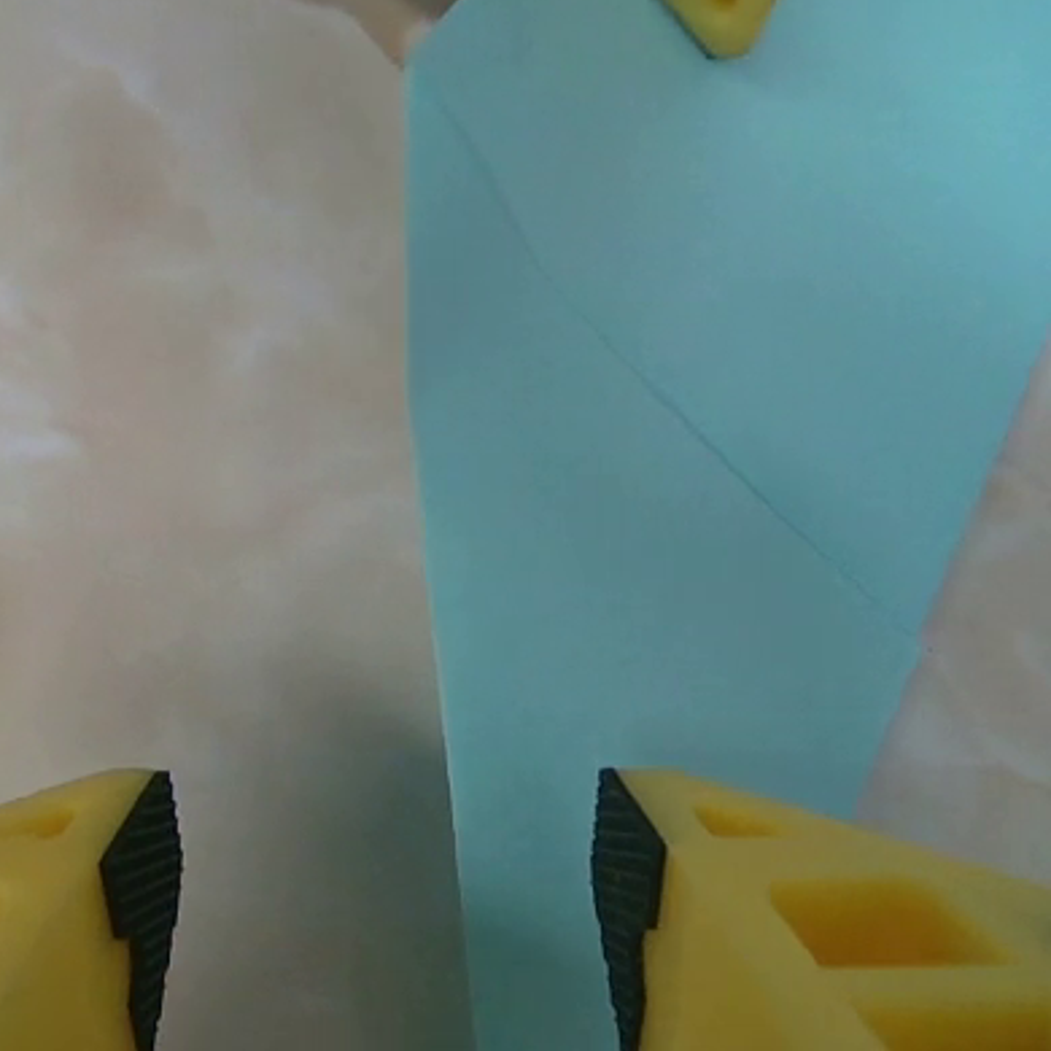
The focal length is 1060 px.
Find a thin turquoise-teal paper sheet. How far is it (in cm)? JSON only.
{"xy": [739, 303], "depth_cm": 14.9}
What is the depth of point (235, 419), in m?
0.138
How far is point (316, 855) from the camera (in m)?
0.122
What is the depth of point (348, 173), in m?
0.152
